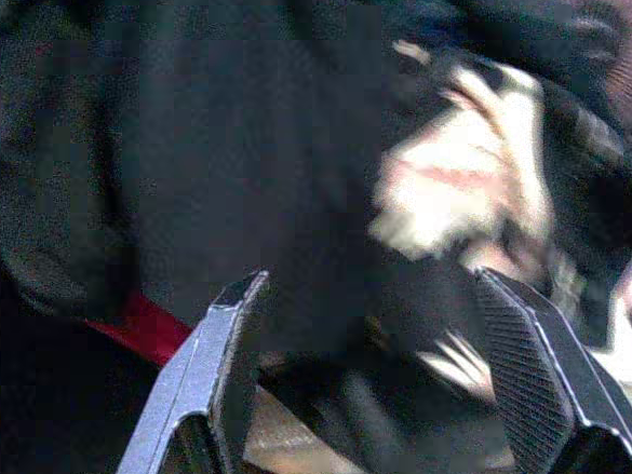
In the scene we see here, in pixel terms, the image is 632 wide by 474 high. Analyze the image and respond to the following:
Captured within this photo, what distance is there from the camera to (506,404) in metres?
0.096

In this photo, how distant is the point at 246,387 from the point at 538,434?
0.175ft

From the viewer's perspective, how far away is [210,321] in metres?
0.084

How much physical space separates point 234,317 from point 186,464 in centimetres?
2.5

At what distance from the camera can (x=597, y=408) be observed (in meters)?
0.068

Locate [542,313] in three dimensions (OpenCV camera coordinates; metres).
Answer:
(0.044, 0.015, 0.086)

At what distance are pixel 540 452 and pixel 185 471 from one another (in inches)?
2.37

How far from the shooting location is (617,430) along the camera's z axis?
0.065 meters

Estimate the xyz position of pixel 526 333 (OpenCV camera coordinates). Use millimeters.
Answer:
(41, 19, 85)

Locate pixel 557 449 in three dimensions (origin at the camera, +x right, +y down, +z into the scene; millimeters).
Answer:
(39, 34, 71)

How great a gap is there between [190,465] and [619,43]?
69.5 cm

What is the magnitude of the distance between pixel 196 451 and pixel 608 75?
0.705 meters

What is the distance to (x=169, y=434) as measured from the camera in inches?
2.67

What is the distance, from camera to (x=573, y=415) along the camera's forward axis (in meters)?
0.068

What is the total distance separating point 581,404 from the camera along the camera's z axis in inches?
2.69

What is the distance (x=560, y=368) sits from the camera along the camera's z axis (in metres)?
0.074

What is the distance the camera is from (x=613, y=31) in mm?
549

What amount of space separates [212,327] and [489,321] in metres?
0.067
